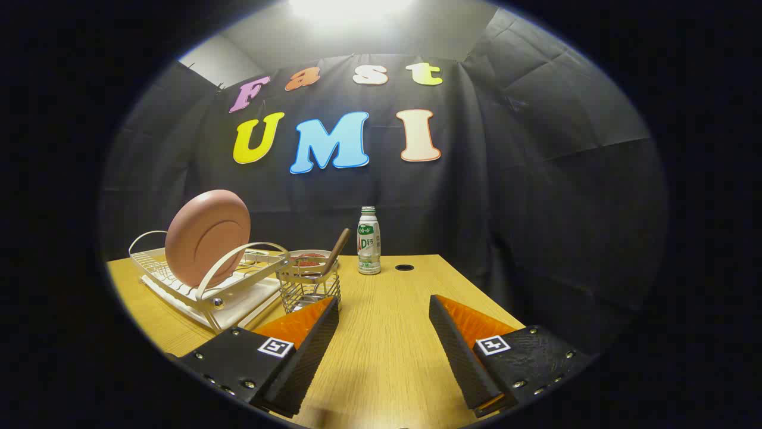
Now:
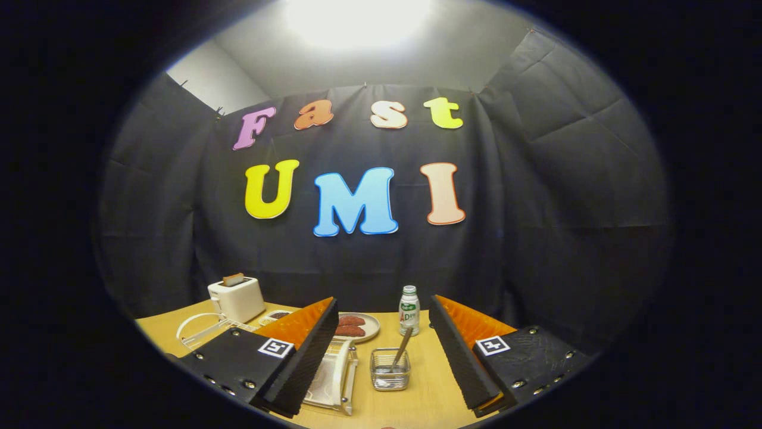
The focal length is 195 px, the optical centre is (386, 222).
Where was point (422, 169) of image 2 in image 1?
[398, 114]
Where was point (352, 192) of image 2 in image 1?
[329, 132]
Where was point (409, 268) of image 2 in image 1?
[382, 203]
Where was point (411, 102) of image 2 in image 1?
[393, 66]
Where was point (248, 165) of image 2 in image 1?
[240, 122]
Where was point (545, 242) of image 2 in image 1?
[528, 180]
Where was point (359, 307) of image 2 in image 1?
[325, 243]
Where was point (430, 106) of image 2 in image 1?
[411, 69]
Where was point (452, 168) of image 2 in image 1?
[428, 114]
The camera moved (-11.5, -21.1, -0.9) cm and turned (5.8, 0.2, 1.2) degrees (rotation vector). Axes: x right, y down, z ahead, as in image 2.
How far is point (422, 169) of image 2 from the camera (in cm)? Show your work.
In image 1: (398, 114)
Lens distortion: too large to triangulate
Estimated depth ≈ 80.6 cm
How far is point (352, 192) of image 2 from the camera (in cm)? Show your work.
In image 1: (329, 132)
Lens distortion: too large to triangulate
Estimated depth ≈ 78.4 cm
